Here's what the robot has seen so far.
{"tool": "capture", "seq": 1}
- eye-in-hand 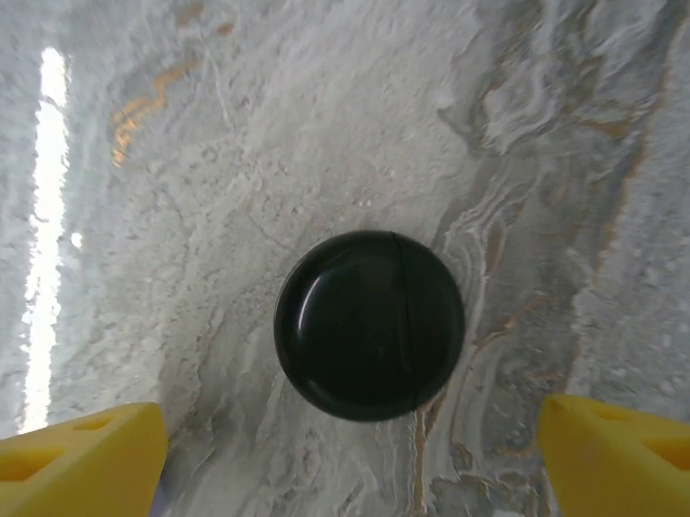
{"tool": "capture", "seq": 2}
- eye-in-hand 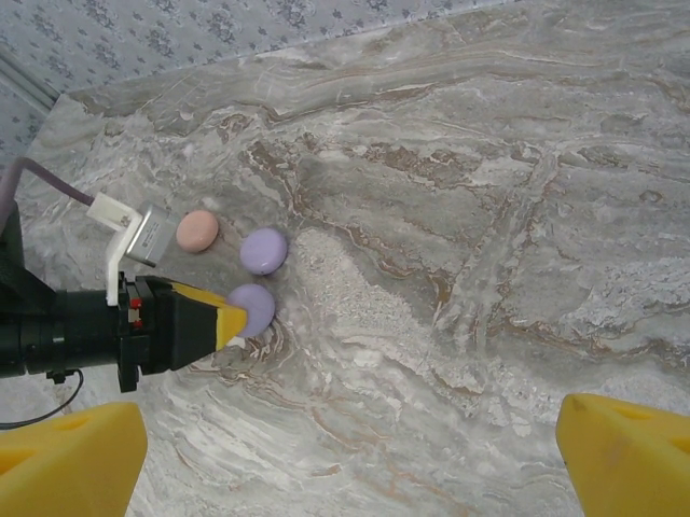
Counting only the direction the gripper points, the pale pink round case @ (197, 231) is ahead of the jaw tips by 360 mm.
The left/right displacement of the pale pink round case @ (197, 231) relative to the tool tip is 162 mm to the left.
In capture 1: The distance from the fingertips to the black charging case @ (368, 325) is 22 mm.
